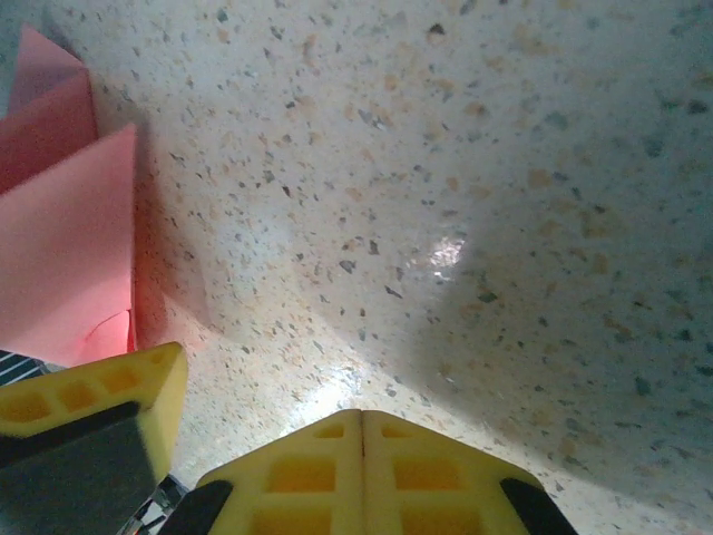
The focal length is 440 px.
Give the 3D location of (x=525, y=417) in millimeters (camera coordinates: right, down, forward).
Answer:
(32, 28, 83)

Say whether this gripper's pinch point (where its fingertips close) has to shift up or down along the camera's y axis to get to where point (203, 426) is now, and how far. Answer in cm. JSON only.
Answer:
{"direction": "down", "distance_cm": 4.7}

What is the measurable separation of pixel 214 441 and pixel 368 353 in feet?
0.535

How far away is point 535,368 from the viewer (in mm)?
76

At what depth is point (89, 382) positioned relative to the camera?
11.9 centimetres

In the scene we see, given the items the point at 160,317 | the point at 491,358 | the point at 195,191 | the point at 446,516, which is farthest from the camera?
the point at 160,317

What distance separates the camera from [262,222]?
0.107 meters

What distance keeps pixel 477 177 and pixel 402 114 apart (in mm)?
16

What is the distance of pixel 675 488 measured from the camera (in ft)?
0.230

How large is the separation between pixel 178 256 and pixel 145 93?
0.055m

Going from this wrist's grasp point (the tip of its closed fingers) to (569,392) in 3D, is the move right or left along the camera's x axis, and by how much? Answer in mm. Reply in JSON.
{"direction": "right", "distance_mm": 35}

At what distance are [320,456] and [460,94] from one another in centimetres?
6.0

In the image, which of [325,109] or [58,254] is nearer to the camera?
[325,109]

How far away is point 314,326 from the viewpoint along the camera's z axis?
114 mm

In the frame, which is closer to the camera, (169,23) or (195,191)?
(169,23)

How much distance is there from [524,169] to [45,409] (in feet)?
0.403

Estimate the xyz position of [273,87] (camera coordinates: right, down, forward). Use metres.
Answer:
(-0.016, -0.036, 0.084)

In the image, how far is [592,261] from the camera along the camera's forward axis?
6.1cm

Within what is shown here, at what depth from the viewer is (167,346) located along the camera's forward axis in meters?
0.143

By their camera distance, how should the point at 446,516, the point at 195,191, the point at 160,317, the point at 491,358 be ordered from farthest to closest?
the point at 160,317
the point at 195,191
the point at 491,358
the point at 446,516

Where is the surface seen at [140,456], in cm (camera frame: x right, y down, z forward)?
(-6.0, 5.1, 12.0)

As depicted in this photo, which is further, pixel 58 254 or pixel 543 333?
pixel 58 254

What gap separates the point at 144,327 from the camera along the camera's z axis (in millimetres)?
211

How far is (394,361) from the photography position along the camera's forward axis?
100mm

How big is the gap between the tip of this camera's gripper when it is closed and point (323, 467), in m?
0.022

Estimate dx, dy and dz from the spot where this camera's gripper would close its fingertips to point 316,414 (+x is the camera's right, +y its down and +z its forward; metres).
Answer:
(-0.014, 0.010, 0.045)

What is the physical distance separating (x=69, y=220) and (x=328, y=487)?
0.113 meters
